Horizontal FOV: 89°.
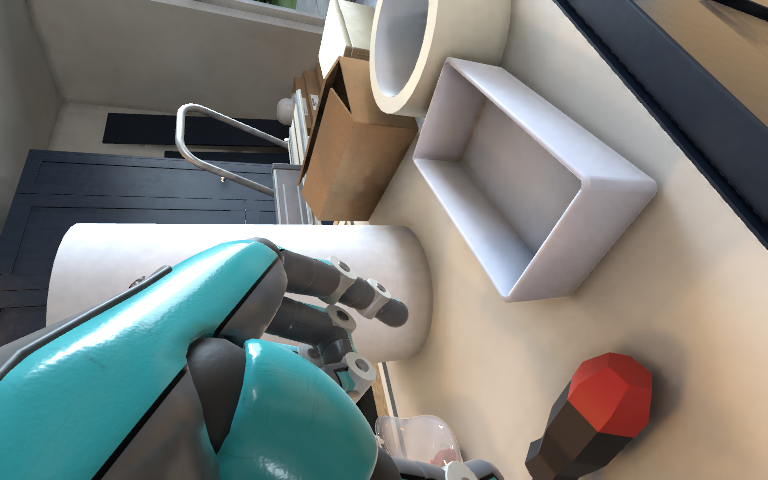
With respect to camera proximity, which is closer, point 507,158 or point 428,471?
point 428,471

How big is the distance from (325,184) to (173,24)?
134.63 inches

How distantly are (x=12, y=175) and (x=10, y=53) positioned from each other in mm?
767

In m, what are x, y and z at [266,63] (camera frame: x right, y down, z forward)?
(-1.024, -1.539, 3.427)

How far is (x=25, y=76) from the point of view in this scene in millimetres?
2668

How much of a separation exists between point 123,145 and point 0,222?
114.1 centimetres

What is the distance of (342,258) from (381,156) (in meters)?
0.113

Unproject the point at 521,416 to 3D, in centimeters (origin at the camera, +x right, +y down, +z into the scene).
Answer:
(8.1, 10.4, 23.1)

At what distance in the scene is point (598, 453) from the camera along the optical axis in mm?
162

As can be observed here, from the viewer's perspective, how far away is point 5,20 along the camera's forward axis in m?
2.421

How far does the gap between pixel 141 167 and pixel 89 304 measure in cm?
269.1

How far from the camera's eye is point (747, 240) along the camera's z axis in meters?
0.132

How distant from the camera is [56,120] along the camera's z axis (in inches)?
125.00

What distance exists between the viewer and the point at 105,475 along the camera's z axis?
0.038 metres

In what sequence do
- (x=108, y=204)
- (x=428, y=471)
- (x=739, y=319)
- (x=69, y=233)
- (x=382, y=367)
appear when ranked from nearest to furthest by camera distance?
(x=428, y=471)
(x=739, y=319)
(x=69, y=233)
(x=382, y=367)
(x=108, y=204)

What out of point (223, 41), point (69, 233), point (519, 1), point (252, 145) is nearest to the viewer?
point (519, 1)

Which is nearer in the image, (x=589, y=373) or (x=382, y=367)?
(x=589, y=373)

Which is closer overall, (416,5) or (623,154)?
(623,154)

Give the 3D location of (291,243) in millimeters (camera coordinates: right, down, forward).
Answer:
(-71, 3, 301)

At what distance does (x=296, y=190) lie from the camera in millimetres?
752

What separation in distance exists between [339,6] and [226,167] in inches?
53.35

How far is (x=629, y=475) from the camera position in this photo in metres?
0.170

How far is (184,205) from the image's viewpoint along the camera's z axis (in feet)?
7.989
